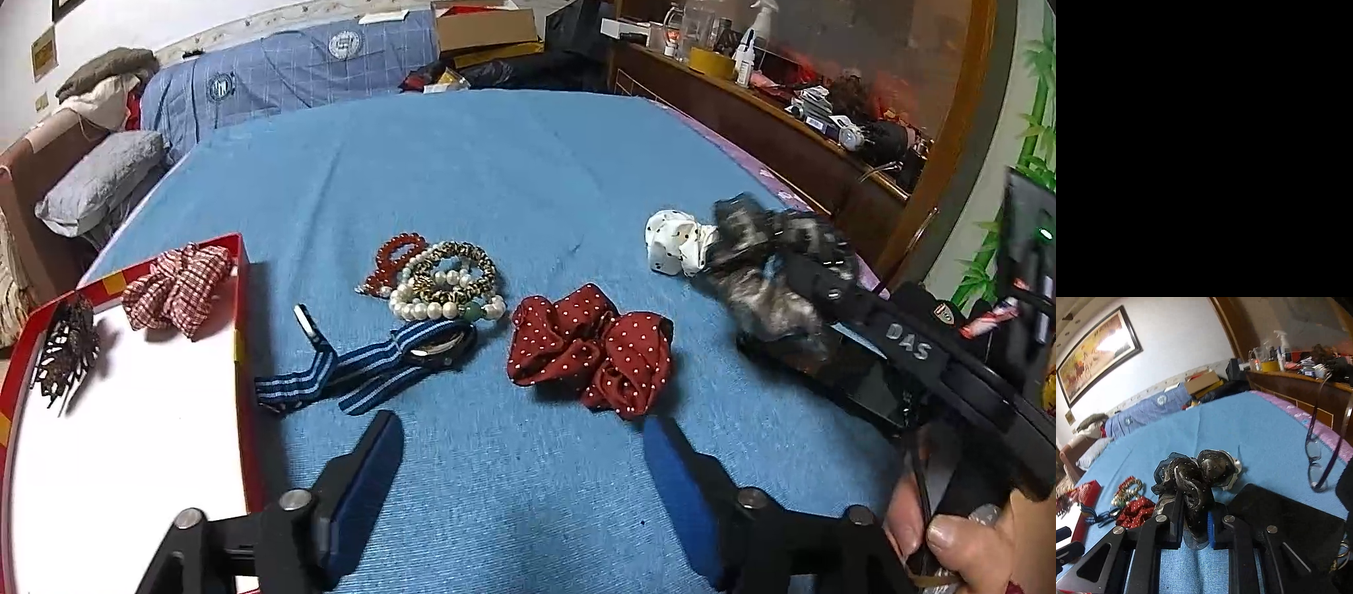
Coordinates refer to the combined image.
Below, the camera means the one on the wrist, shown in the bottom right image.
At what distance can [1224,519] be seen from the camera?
2.88 inches

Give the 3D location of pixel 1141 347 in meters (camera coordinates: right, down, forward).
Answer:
(-0.852, -1.416, 1.470)

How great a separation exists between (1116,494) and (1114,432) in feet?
6.199

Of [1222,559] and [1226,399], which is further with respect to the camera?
[1226,399]

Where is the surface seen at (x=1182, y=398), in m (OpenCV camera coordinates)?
(-0.255, -0.567, 1.596)

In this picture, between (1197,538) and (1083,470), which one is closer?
(1197,538)

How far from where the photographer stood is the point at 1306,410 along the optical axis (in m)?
0.458

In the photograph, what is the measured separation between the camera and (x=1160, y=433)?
53.8 cm

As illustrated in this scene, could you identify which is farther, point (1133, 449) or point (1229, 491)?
point (1133, 449)

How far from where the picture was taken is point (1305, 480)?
17.0 cm

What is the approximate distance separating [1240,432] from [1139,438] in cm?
44.8

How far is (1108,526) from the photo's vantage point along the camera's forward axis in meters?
0.195

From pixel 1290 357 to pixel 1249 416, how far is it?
696mm

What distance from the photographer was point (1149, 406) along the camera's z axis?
1.668 meters

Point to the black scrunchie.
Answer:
(1193, 477)

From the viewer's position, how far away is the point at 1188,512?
0.088 meters

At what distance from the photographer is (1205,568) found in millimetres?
113

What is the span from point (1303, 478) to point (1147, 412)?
181.2 centimetres
